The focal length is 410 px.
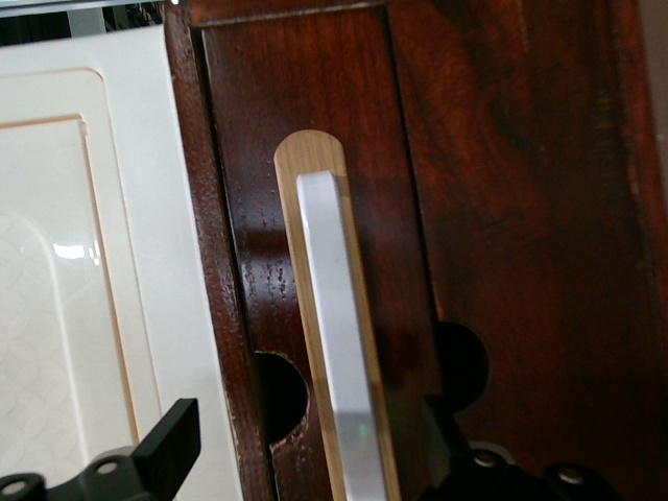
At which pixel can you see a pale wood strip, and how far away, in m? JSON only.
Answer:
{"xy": [305, 157], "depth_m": 0.169}

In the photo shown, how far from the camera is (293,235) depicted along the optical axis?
17.0 cm

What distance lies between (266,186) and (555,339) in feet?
0.470

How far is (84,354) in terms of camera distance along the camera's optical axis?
0.575 feet

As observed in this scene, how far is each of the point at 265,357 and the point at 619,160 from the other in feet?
0.579

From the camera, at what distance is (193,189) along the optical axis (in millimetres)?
172

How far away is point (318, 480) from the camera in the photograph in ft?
0.591

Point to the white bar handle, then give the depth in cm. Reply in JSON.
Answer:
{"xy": [339, 346], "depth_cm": 14.6}

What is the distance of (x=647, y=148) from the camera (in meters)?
0.175

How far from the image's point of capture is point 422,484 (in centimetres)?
17.9

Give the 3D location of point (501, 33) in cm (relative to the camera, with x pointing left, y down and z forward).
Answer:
(-7.0, -9.5, 17.2)

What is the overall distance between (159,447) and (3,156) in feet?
0.473

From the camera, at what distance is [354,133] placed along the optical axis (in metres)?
0.172

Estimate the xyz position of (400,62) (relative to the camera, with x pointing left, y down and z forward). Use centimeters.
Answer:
(-2.7, -8.3, 17.1)

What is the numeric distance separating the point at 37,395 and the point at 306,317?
12.3cm

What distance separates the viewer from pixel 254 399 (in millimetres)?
177
